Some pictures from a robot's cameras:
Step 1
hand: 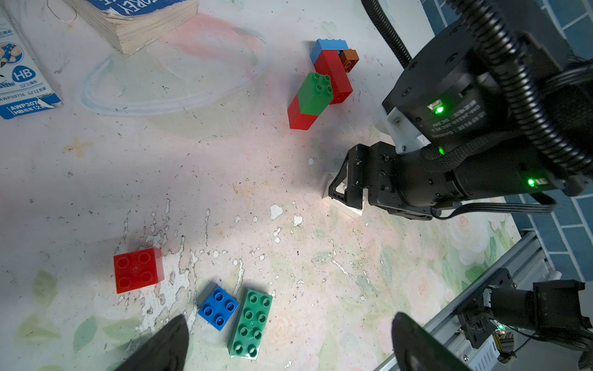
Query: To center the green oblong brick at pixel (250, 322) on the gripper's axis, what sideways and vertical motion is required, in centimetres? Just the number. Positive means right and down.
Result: -4.3, 13.3
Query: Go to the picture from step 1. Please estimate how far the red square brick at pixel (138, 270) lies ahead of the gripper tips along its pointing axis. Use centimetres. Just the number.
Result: 8.0
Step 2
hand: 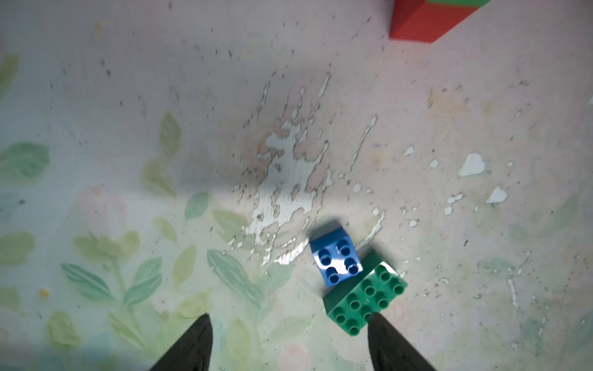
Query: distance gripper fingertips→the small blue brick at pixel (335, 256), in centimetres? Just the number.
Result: 7.8
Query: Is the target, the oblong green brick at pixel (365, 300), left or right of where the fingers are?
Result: right
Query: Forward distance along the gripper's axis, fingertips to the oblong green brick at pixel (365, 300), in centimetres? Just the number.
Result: 5.6
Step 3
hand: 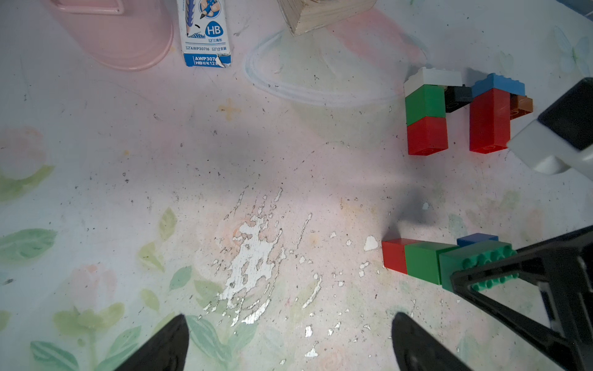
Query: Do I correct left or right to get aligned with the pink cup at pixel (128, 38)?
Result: left
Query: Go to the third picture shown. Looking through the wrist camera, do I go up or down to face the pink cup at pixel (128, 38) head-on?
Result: up
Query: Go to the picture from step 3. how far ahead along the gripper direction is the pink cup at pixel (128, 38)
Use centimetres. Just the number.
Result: 15.8
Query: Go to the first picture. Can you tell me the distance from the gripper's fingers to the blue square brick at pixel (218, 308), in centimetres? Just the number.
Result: 16.1
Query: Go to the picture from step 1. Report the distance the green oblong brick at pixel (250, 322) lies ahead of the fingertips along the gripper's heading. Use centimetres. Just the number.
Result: 8.7
